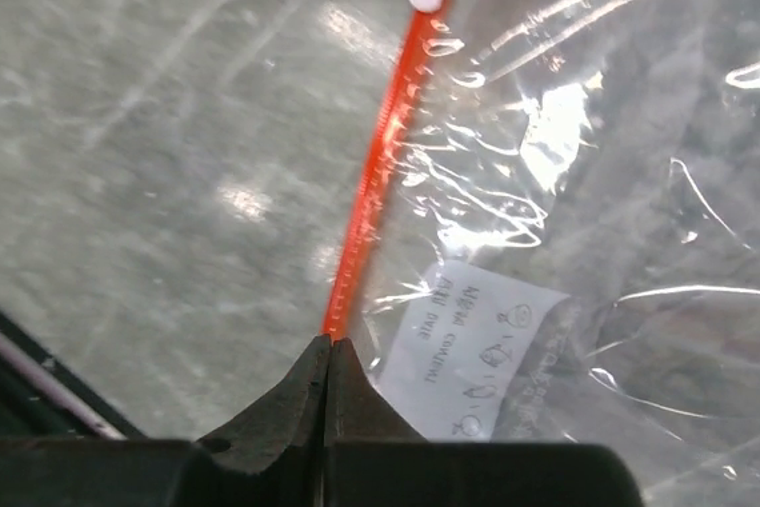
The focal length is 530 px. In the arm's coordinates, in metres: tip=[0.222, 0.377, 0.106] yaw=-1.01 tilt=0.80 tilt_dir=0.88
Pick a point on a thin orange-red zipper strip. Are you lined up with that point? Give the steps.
Thin orange-red zipper strip: pixel (410, 71)
Where the gripper would land if lowered straight down: (404, 301)
Offset right in the image ~ 0.001 m
Offset up in the image ~ 0.100 m
Image right, in the arm's axes = (cos(yaw), sin(yaw)) = (cos(-1.01), sin(-1.01)) = (0.532, -0.847)
Image up, in the arm's axes = (-sin(yaw), cos(yaw)) = (0.847, 0.532)
Move = offset right * image right + offset up * image up = 0.001 * (0.532, -0.847) + 0.100 * (0.847, 0.532) = (0.085, 0.052) m
New position = tip + move = (0.222, 0.377) + (0.085, 0.052) = (0.307, 0.429) m
Distance to move = sqrt(0.085**2 + 0.052**2) = 0.100 m
Lined up (within 0.02 m)? 0.100 >= 0.02, so no
